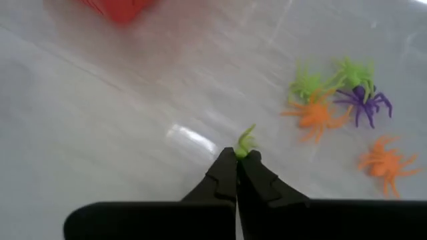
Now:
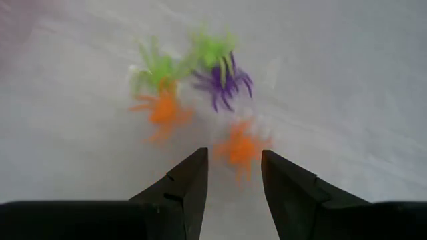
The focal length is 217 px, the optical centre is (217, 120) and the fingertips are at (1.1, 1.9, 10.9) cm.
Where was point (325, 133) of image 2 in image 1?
out of view
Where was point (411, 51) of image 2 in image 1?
out of view
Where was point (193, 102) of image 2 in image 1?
[336, 115]
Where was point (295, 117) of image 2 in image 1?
out of view
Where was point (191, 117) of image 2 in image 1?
[334, 128]
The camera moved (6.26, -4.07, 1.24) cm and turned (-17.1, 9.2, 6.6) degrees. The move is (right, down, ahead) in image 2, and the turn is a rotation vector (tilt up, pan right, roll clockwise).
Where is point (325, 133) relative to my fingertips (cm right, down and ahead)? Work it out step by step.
Match in image 1: out of view, so can't triangulate
Depth by eye ≈ 13.6 cm
Right of the camera = (x - centre x) · depth / focal length = (325 - 217) · 13.6 / 217 = 6.8 cm
Down from the camera = (y - centre y) · depth / focal length = (133 - 120) · 13.6 / 217 = 0.8 cm
From the fingertips = (right, down, depth) - fingertips = (6.8, 0.8, 13.6) - (1.1, 1.9, 10.9) = (5.7, -1.1, 2.7) cm
Would the fingertips close on that exact spot? no
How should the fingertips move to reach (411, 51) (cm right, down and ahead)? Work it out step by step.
Match in image 1: out of view, so can't triangulate
Depth by eye ≈ 14.7 cm
Right of the camera ≈ 13.3 cm
Down from the camera ≈ -4.7 cm
From the fingertips = (right, down, depth) - fingertips = (13.3, -4.7, 14.7) - (1.1, 1.9, 10.9) = (12.2, -6.6, 3.8) cm
Would the fingertips close on that exact spot? no
